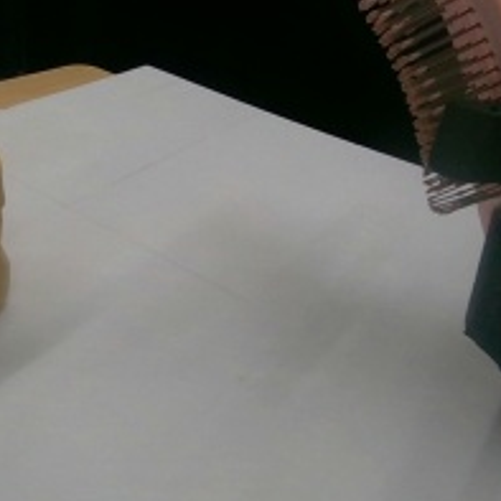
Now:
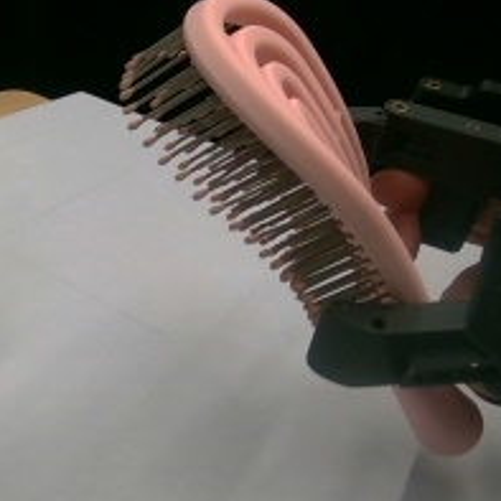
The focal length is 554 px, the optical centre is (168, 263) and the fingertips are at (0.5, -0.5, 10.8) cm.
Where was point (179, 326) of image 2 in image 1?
[260, 291]
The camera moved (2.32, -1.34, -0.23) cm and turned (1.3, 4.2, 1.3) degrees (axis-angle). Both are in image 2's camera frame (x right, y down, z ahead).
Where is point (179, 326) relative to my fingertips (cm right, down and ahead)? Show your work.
Match in image 1: (260, 291)
Lens distortion: small
With the camera's turn undone = (260, 291) rotated by (-1.3, -4.2, -1.3) degrees = (220, 302)
Parallax in x = 220 - 179 = 41 px
Pixels from centre = 220 - 168 = 52 px
Depth = (focal length · move right - pixels from centre · move ahead) / parallax = (554 · 2.32 - 52 · (-0.23)) / 41 = (1285.28 - (-11.96)) / 41 = 1297.24 / 41 = 31.6 cm
Right of the camera = (x - centre x) · depth / focal length = (179 - 168) · 31.6 / 554 = 0.6 cm
Down from the camera = (y - centre y) · depth / focal length = (326 - 263) · 31.6 / 554 = 3.6 cm
Offset = (right, down, depth) - fingertips = (0.6, 3.6, 31.6) - (0.5, -0.5, 10.8) = (0.1, 4.1, 20.8) cm
Between the fingers? no
